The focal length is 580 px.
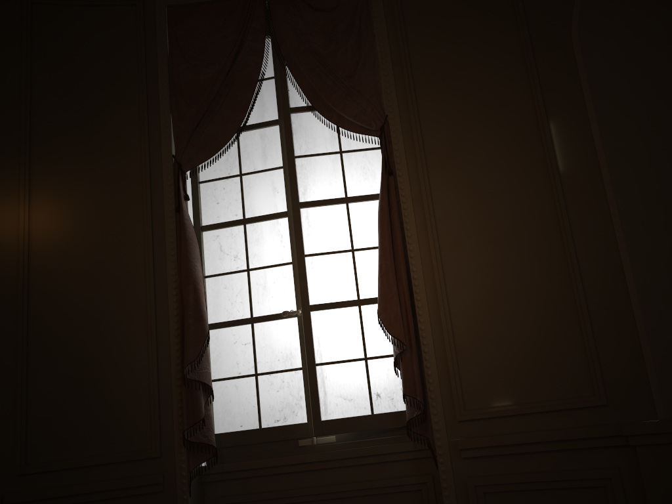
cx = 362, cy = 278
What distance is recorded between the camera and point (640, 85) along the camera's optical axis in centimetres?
292

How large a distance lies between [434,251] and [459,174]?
0.43 meters

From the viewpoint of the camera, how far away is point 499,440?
8.91 ft

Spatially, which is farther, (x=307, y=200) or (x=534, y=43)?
(x=307, y=200)

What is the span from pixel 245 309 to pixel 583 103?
2.14 m

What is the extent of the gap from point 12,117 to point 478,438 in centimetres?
314

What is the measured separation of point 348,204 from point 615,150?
1464 millimetres

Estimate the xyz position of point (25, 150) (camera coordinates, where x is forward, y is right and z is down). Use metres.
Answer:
(3.33, -1.93, -0.73)

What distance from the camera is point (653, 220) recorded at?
2742 mm

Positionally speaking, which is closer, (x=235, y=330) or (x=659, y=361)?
(x=659, y=361)

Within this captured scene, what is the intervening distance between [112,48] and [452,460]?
10.3ft

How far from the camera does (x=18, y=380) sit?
9.90 ft

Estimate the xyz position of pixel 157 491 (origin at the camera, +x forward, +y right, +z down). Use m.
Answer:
(3.02, -1.07, 1.11)

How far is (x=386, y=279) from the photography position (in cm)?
302

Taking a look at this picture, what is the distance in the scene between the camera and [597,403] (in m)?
2.55

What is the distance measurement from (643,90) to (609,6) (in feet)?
1.52

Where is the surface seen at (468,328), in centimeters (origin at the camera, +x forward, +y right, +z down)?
(291, 53, 25)

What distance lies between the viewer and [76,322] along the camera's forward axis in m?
3.17

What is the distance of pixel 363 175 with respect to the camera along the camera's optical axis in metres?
3.48

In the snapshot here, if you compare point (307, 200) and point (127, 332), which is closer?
point (127, 332)

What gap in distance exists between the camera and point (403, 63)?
10.8ft

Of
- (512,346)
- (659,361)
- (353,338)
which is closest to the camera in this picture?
(659,361)

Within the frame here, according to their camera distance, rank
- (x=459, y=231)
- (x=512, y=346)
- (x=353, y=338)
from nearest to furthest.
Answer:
(x=512, y=346) < (x=459, y=231) < (x=353, y=338)
